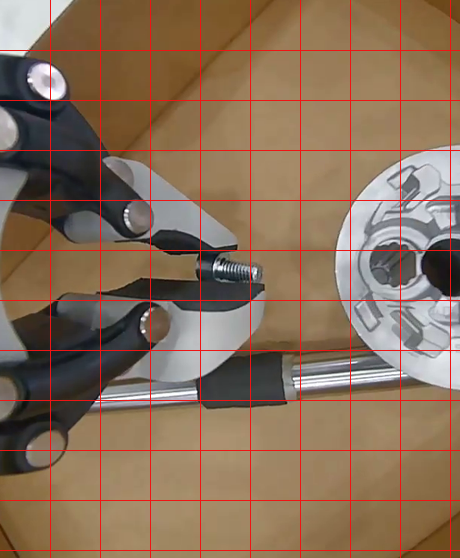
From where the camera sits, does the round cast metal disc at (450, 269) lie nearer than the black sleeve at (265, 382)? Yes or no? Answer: yes
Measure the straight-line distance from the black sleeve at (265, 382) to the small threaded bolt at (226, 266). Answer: They're about 4.5 centimeters apart.
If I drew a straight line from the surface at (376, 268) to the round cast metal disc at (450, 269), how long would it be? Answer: Roughly 2.0 centimeters in a straight line.
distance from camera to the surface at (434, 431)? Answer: Close to 12.3 centimeters.
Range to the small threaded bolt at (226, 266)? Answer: Depth: 12.1 centimeters.
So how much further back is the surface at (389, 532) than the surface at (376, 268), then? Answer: Close to 3.6 centimeters.
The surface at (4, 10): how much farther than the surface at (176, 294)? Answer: It's 12.1 centimeters deeper.
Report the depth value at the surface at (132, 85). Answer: 15.5 centimeters or so.
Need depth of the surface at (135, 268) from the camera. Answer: Roughly 17.3 centimeters from the viewpoint.
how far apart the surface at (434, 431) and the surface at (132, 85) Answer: About 18.3 centimeters.
